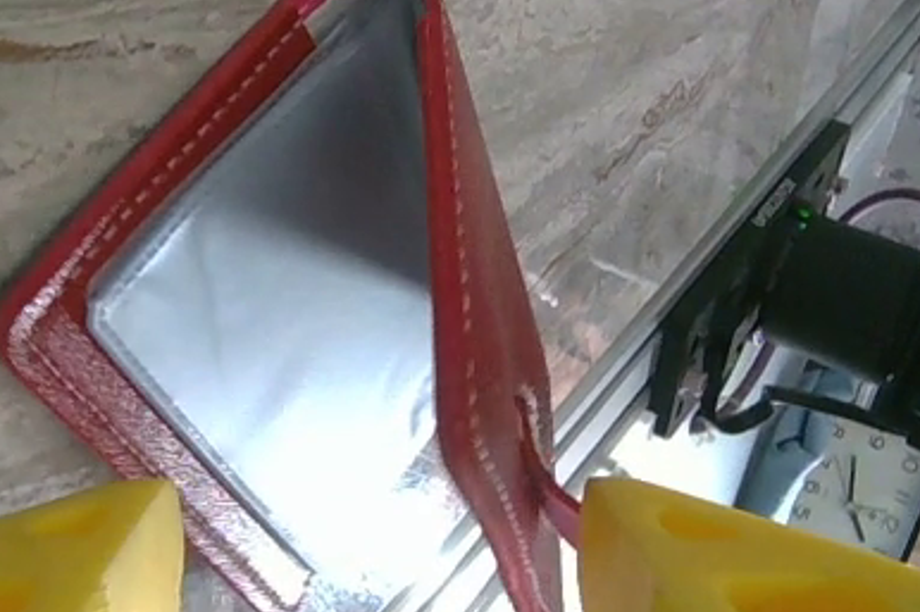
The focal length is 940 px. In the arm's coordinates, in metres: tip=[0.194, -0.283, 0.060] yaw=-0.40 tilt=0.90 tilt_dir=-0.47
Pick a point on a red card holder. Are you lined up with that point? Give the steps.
Red card holder: pixel (182, 325)
Spot straight below the gripper: (91, 341)
Error right in the image ≈ 0.014 m
Error up in the image ≈ -0.006 m
Image right, in the arm's axes = (cos(yaw), sin(yaw)) = (cos(-0.40), sin(-0.40)) = (0.921, -0.389)
Image up, in the arm's axes = (-sin(yaw), cos(yaw)) = (0.389, 0.921)
Move = error right · image right + error up · image up = 0.014 · (0.921, -0.389) + (-0.006) · (0.389, 0.921) = (0.011, -0.011) m
Target = tip + move = (0.194, -0.283) + (0.011, -0.011) = (0.205, -0.294) m
Length of the move = √(0.011² + (-0.011)²) = 0.016 m
Lined up (within 0.02 m)? 0.016 < 0.02, so yes
